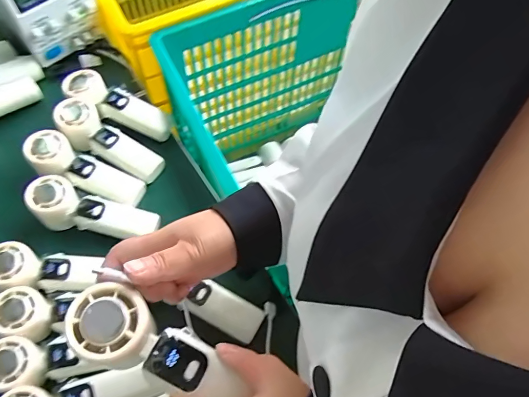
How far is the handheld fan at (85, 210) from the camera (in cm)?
52.2
